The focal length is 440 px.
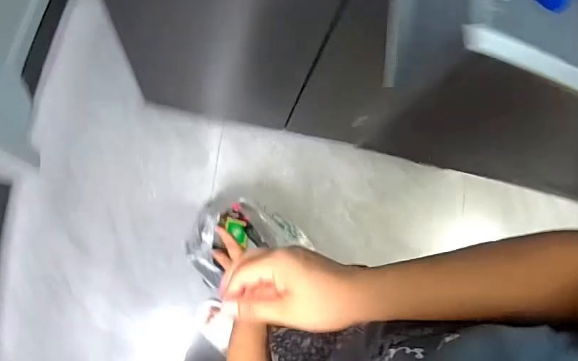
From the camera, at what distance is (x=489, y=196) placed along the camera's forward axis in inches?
55.62

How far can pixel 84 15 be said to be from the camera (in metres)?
1.237

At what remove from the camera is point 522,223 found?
1337 millimetres

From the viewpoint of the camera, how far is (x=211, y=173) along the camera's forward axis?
4.328ft

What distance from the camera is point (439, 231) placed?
4.377 ft

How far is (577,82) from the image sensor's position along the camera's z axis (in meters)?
0.218

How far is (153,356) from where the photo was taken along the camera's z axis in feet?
4.218

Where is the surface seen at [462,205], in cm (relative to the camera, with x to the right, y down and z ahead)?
(57.3, 7.8, 138.5)

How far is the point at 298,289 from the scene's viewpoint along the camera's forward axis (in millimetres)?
334

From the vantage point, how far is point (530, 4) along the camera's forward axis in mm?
483
